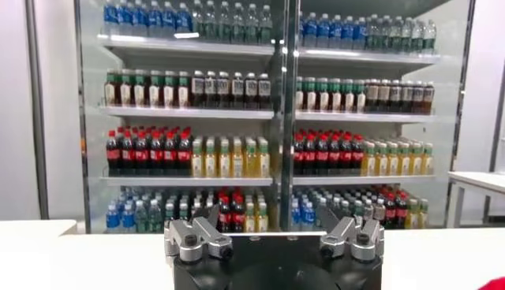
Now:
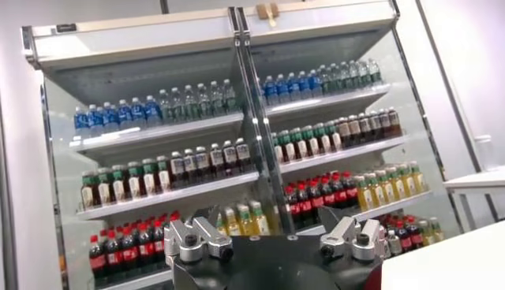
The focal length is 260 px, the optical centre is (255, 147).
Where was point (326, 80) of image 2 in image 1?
[372, 33]
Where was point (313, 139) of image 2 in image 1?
[337, 94]
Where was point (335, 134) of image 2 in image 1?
[362, 95]
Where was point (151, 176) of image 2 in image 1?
[171, 89]
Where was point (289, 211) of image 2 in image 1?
[292, 156]
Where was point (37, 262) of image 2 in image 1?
[61, 137]
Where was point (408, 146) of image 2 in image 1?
[430, 127]
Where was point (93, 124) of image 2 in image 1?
[122, 20]
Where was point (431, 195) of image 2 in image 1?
[432, 179]
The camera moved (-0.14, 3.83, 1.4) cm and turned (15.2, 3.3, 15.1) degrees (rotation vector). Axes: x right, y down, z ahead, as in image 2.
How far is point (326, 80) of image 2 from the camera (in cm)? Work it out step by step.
In image 1: (372, 33)
Lens distortion: small
With the camera's turn undone = (372, 33) rotated by (-15.2, -3.3, -15.1) degrees = (324, 88)
Disparity in y = 88 - 80 = 8 px, too small to triangulate
Depth: about 158.3 cm
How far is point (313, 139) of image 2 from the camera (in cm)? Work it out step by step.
In image 1: (337, 94)
Lens distortion: small
With the camera's turn undone = (337, 94) rotated by (-15.2, -3.3, -15.1) degrees = (312, 146)
Disparity in y = 146 - 139 = 7 px, too small to triangulate
Depth: about 147.2 cm
